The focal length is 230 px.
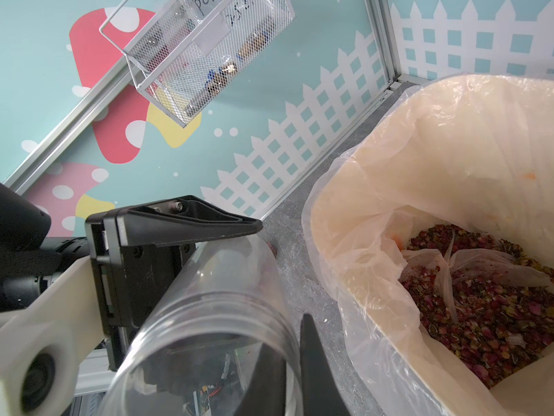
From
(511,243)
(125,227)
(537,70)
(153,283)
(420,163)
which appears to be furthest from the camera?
(537,70)

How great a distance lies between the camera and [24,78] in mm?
401

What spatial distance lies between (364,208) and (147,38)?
1.455 ft

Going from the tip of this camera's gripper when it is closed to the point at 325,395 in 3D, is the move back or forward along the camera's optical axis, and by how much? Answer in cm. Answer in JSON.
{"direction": "back", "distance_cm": 3.3}

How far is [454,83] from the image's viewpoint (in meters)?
0.197

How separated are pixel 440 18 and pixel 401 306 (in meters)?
0.571

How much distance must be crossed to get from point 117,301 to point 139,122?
0.442 m

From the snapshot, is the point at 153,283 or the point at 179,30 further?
the point at 179,30

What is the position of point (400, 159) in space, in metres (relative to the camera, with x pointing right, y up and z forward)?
(0.129, 0.048, 0.232)

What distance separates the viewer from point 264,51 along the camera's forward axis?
20.00 inches

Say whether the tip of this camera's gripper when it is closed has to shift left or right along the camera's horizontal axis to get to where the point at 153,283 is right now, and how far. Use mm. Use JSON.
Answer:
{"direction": "left", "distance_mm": 92}

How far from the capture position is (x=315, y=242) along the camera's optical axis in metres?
0.201

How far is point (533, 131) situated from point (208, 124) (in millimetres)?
536

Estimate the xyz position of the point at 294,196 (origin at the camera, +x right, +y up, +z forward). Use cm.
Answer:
(5.0, 3.0, 62.5)

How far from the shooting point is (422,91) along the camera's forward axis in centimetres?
21.1

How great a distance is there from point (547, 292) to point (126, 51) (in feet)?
2.258

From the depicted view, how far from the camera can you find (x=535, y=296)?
0.887ft

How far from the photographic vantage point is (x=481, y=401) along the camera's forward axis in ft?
0.395

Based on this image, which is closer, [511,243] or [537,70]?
[511,243]

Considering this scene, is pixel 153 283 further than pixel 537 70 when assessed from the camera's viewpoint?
No

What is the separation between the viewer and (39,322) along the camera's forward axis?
111 millimetres

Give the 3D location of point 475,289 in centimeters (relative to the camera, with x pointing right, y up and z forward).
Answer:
(27.3, -10.4, 30.3)

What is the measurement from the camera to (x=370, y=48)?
1.940ft

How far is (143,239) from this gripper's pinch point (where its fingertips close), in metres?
0.105

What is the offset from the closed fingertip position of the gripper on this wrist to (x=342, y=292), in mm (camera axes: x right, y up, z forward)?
(41, -9, 72)

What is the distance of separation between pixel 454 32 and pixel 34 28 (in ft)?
2.408

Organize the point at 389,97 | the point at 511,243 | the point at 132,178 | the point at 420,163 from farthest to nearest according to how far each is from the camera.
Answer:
the point at 389,97 > the point at 132,178 > the point at 511,243 > the point at 420,163
